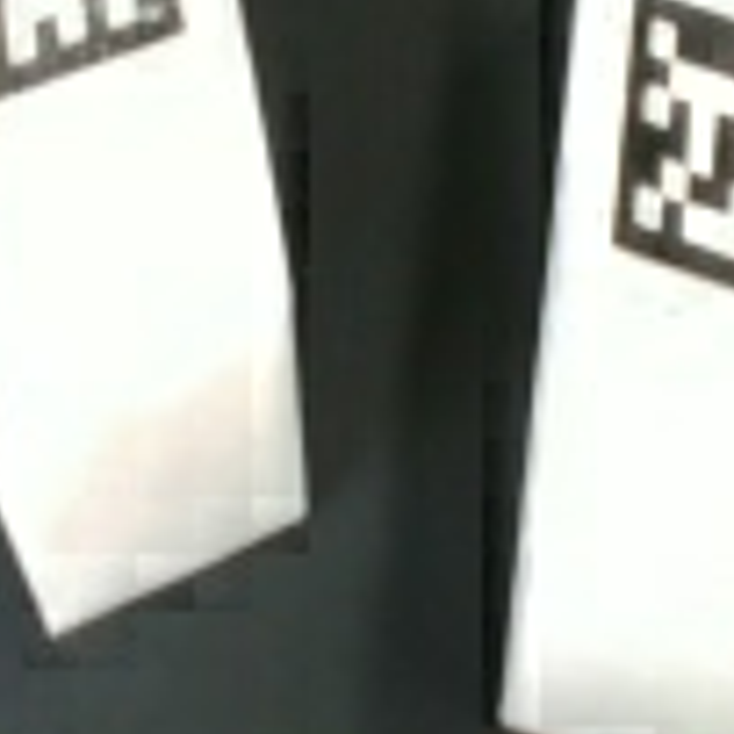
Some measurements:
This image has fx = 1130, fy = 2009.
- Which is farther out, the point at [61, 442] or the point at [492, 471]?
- the point at [492, 471]
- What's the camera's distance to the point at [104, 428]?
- 116 millimeters
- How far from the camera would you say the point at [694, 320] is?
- 110 millimeters
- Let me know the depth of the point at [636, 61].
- 119 millimeters
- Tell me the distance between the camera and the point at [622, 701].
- 118 millimeters
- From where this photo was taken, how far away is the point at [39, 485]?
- 117 millimeters
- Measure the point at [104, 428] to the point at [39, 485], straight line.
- 8 millimeters
